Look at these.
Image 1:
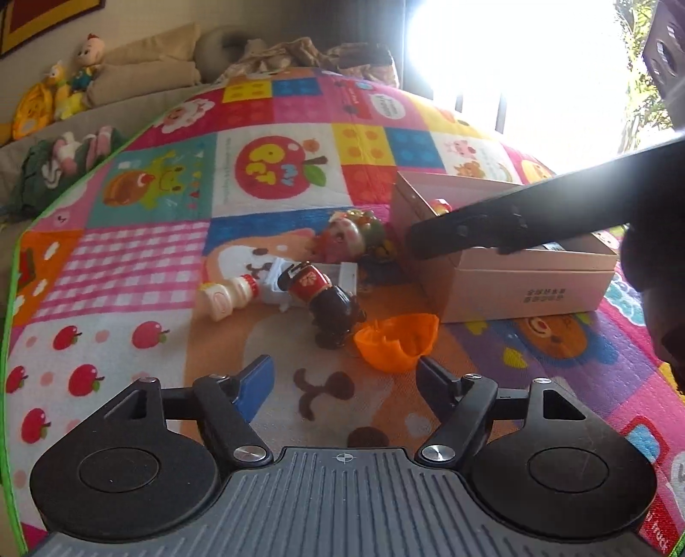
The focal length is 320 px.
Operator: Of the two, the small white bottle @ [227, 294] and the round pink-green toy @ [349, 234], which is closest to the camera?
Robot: the small white bottle
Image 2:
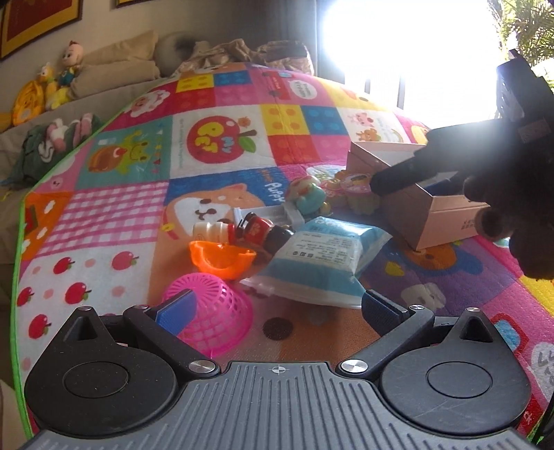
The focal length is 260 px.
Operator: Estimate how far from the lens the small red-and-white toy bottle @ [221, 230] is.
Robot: 9.7 in
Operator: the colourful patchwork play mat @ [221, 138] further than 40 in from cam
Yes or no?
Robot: no
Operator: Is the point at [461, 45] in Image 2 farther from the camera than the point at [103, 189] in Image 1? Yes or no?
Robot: yes
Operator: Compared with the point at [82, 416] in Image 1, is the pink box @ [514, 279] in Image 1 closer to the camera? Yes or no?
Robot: no
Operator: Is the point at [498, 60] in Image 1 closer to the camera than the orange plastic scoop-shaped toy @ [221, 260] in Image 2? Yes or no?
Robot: no
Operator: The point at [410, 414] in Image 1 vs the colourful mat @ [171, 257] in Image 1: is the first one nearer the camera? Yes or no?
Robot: yes
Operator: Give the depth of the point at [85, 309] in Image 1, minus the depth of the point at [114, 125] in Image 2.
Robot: -10.6 in
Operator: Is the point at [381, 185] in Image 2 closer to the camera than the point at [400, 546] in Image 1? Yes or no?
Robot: no
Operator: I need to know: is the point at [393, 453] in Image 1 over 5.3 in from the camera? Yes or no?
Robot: no
